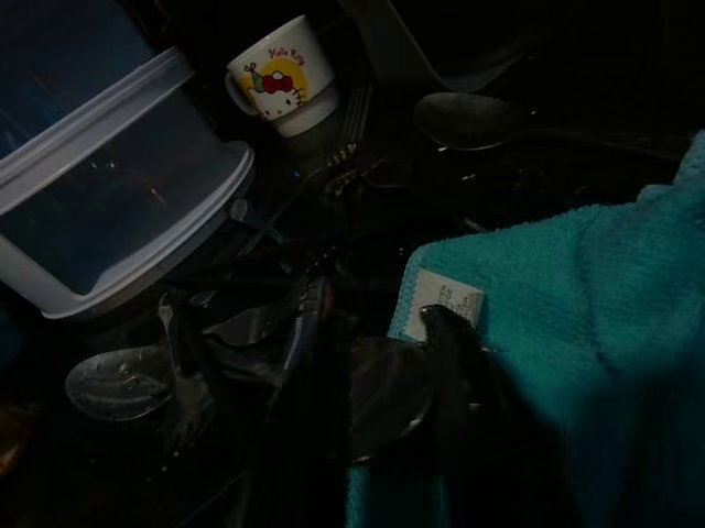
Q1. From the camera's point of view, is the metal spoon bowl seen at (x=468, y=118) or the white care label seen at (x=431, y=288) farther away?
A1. the metal spoon bowl

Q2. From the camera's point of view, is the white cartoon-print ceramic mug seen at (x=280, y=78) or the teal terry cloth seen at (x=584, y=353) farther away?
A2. the white cartoon-print ceramic mug

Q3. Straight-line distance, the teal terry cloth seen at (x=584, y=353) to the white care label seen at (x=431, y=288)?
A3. approx. 5.7 centimetres

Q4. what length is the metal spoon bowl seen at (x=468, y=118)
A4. approx. 6.2 centimetres

